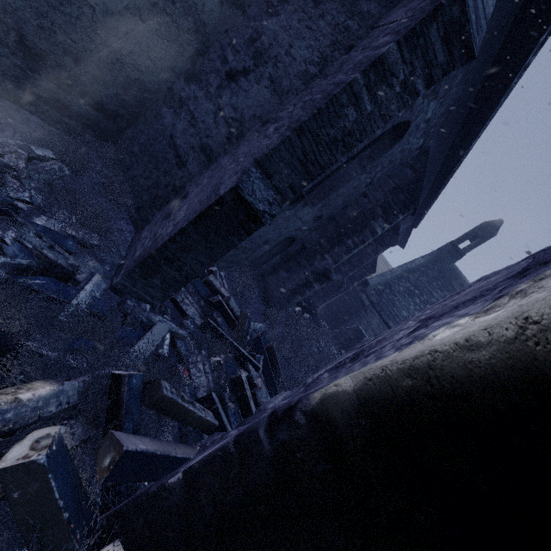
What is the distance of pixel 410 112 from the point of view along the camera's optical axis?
5422 mm

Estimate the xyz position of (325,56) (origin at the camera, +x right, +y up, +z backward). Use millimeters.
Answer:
(737, 3206, -4031)

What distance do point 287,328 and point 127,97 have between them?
678 centimetres

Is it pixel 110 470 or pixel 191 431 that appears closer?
pixel 110 470

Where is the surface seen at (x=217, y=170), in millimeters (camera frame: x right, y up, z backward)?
(-834, 1514, -3955)

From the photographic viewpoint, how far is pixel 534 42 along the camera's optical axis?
441 centimetres

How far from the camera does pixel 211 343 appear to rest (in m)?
4.23

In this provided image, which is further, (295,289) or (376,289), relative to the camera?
(376,289)

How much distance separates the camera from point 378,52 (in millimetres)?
2934

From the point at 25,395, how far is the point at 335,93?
3748mm

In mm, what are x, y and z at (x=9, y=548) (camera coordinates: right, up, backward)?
(-1429, -1466, -1478)

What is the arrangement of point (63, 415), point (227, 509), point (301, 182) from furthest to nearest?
1. point (301, 182)
2. point (63, 415)
3. point (227, 509)

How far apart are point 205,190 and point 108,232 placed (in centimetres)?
167

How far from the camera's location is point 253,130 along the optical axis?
4.19 m

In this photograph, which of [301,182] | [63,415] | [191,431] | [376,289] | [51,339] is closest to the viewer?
[63,415]

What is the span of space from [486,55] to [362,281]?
432 inches

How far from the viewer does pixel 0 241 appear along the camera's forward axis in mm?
2559

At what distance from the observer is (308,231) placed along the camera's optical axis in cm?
809

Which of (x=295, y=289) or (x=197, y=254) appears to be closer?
(x=197, y=254)

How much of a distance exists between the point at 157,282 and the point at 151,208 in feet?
6.19

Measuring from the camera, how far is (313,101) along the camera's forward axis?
333 cm

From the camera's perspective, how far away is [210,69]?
4730mm

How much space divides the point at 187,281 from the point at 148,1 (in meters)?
3.99
